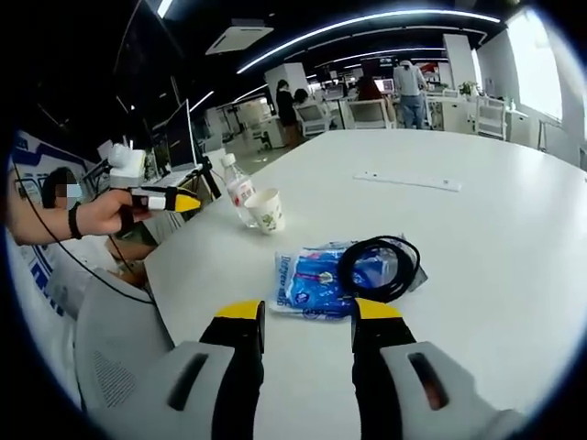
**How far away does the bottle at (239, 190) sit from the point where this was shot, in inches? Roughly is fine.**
16 in

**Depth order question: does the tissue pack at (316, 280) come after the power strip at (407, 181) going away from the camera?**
No

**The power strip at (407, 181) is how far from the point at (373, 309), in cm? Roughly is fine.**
43 cm

